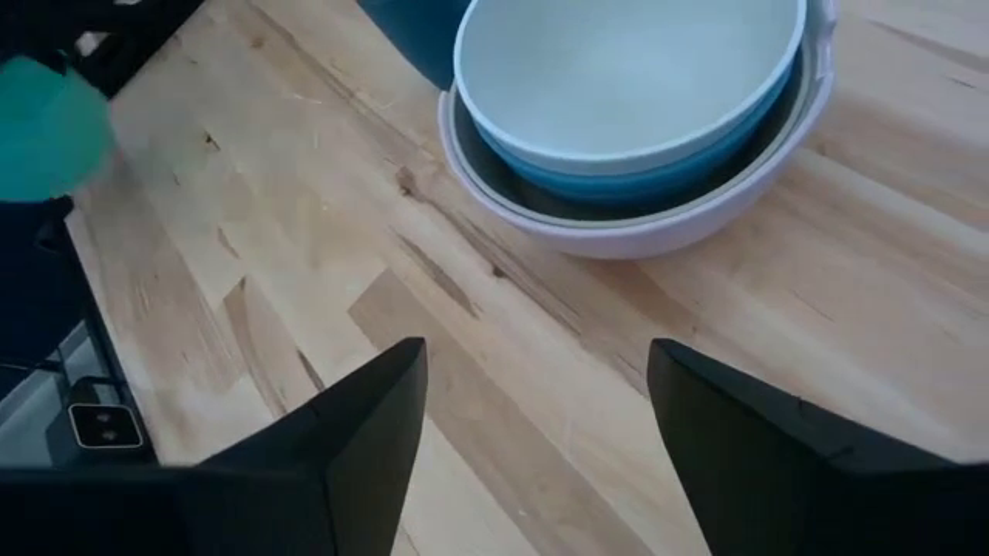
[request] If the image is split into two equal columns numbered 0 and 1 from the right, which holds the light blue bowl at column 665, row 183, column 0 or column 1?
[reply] column 0
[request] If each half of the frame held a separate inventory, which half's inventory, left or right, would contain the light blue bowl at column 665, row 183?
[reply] right
